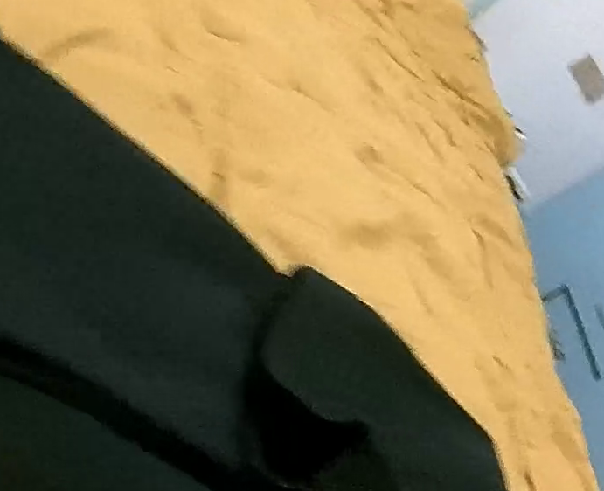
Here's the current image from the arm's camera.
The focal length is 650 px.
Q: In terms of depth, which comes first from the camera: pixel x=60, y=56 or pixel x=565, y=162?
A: pixel x=60, y=56
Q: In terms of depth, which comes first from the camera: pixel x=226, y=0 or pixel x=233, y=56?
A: pixel x=233, y=56
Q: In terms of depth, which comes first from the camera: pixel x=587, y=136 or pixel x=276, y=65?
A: pixel x=276, y=65
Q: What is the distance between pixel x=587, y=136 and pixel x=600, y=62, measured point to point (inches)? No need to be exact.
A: 11
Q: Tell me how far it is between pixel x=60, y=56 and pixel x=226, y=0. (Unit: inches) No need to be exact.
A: 11
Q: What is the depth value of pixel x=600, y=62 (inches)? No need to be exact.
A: 73
